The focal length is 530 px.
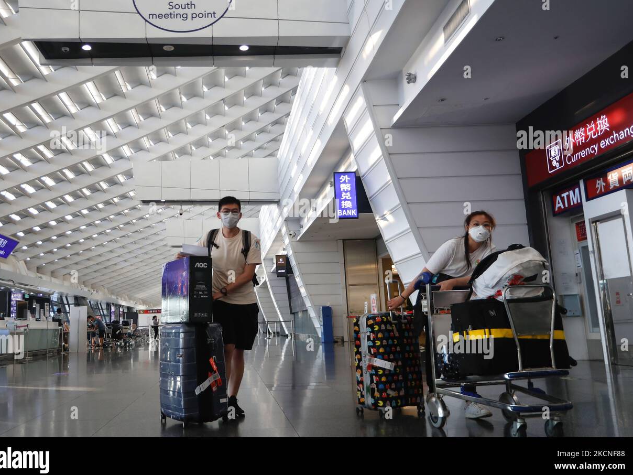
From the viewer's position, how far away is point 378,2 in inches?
274

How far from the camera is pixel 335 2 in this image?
8162 millimetres

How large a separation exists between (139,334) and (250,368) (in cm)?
3388

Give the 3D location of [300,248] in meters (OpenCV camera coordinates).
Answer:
(-0.60, 0.40, 19.78)

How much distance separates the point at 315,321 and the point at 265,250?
8.94 meters

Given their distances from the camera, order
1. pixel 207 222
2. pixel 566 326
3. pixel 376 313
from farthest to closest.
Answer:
1. pixel 207 222
2. pixel 566 326
3. pixel 376 313

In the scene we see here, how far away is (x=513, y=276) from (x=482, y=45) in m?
3.44

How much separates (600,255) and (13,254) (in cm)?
3332

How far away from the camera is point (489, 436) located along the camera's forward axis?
292cm

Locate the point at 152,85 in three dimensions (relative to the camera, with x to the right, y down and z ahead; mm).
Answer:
(-5095, -4704, 16189)

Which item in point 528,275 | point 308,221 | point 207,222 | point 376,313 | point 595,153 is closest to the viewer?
point 528,275

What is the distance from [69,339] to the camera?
2127cm

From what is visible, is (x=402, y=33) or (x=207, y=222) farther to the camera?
(x=207, y=222)

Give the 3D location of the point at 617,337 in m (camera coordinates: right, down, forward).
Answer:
(4.06, 1.35, 7.15)

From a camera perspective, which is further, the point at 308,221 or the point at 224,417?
the point at 308,221

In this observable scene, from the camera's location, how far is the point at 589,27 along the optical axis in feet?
17.8

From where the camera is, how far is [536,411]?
2.83 metres

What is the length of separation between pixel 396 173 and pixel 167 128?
1589cm

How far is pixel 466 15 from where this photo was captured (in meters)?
5.64

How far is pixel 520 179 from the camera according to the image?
844 cm

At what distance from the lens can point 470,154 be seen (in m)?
8.37

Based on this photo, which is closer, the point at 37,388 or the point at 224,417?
the point at 224,417

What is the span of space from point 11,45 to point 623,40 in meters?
13.3
